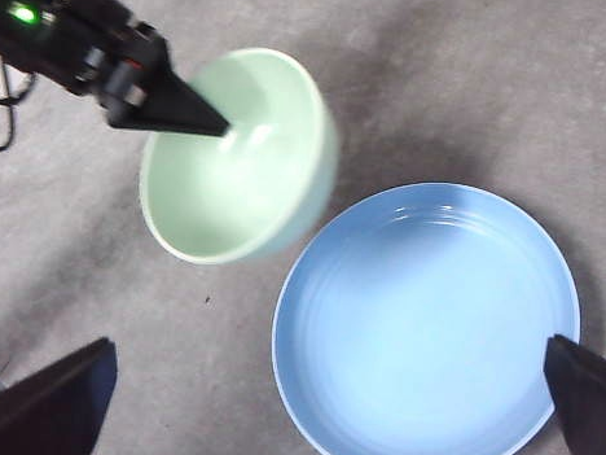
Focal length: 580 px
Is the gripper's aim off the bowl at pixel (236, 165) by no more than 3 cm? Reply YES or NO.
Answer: NO
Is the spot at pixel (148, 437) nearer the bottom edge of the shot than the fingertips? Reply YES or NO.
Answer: YES
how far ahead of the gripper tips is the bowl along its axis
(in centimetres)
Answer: 30.5
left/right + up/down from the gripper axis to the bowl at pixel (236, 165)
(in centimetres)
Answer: 6.9 to the left / 4.8 down
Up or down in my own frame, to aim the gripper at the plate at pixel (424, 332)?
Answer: down
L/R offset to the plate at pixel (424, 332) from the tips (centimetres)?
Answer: 6.1 to the right
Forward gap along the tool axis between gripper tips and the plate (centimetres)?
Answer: 22.5
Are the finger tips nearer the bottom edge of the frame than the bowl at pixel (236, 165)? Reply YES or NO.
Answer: YES
